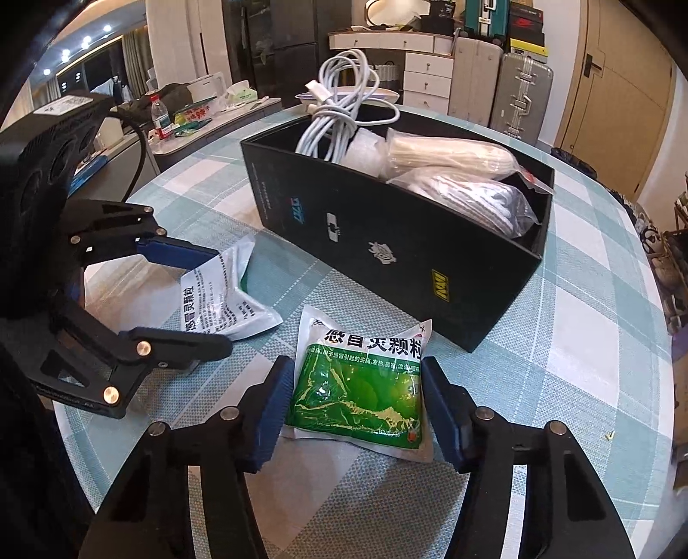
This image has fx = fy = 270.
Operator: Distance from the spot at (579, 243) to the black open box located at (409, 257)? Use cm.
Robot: ~22 cm.
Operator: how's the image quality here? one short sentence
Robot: the photo is fairly clear and well lit, with strong wide-angle distortion.
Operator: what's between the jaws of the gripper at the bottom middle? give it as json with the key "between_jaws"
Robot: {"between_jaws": "green and white packet with chinese text"}
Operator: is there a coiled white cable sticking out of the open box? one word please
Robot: yes
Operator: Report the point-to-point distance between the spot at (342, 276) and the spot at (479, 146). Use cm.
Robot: ~11 cm.
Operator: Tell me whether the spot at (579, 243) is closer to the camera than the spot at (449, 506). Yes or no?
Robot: No.
